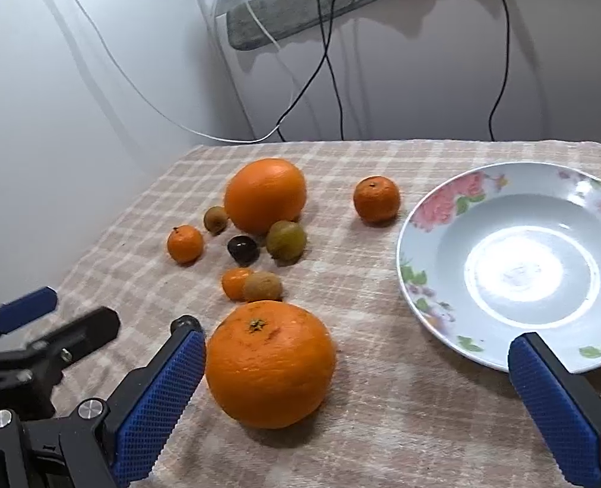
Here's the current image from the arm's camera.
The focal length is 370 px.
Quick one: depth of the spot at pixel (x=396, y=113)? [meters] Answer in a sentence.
Measured from the camera, the spot at pixel (x=396, y=113) is 0.53 meters away.
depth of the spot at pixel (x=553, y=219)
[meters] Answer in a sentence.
In camera coordinates, the spot at pixel (x=553, y=219) has a depth of 0.22 meters.
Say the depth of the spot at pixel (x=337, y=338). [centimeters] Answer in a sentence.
The spot at pixel (x=337, y=338) has a depth from the camera of 23 centimeters.
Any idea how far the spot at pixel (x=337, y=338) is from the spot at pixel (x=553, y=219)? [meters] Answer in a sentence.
The straight-line distance between the spot at pixel (x=337, y=338) and the spot at pixel (x=553, y=219) is 0.18 meters.
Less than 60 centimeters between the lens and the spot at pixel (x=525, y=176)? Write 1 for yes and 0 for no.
1
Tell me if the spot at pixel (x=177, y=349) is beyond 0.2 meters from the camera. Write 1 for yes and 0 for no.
0
